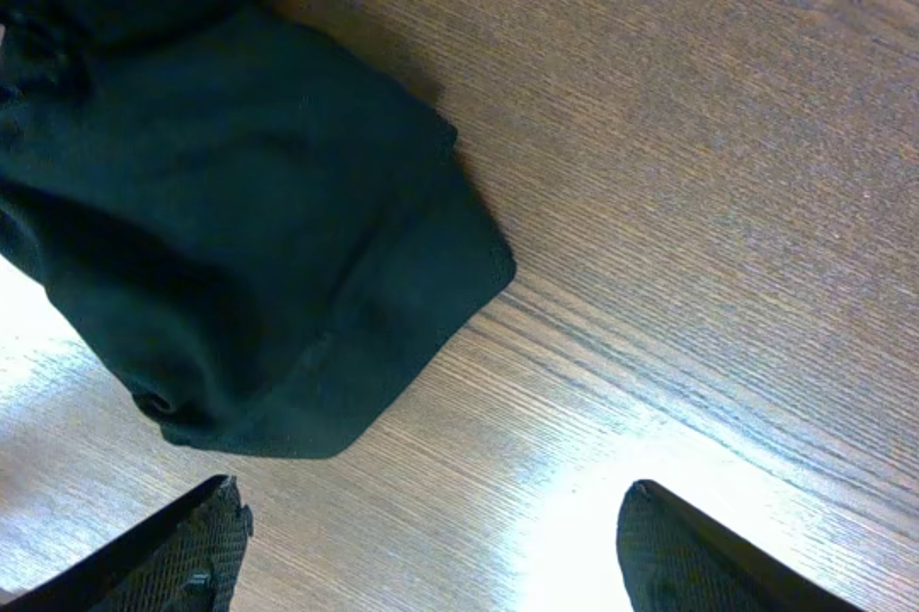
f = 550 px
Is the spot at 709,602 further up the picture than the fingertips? no
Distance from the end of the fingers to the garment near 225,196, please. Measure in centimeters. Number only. 18.4
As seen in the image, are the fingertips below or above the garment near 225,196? below
